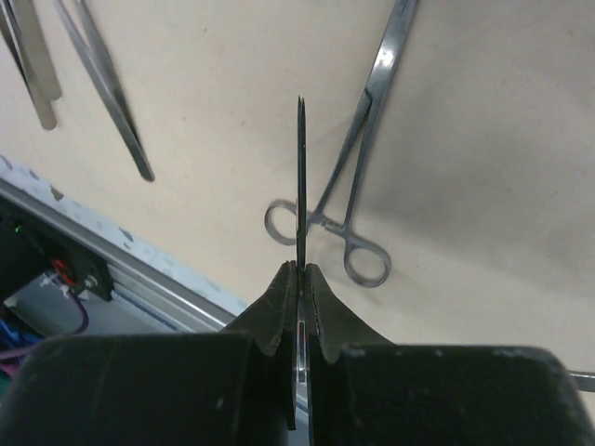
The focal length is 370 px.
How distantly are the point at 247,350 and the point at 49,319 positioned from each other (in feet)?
2.39

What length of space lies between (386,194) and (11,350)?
2.215 feet

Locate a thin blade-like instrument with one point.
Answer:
[300,177]

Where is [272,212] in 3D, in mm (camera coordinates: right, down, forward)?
(-17, -9, 194)

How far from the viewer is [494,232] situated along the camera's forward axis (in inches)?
5.54

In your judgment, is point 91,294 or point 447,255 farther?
point 91,294

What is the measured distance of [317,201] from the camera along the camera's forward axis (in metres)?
0.17

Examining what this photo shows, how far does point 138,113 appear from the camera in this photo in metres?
0.20

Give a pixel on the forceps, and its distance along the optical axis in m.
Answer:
[369, 111], 0.136 m

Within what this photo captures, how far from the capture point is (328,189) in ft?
0.55

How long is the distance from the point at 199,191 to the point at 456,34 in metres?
0.15

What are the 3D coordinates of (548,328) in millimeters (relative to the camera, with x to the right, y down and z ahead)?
(104, 43, 155)

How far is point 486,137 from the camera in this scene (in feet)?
0.40

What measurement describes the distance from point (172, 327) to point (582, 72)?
36.6 cm

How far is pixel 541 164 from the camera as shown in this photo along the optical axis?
118 mm

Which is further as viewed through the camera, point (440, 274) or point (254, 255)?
point (254, 255)

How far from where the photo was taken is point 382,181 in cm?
15.1

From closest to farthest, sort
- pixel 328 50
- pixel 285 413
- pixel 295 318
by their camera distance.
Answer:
pixel 285 413
pixel 295 318
pixel 328 50

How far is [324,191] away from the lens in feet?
0.55
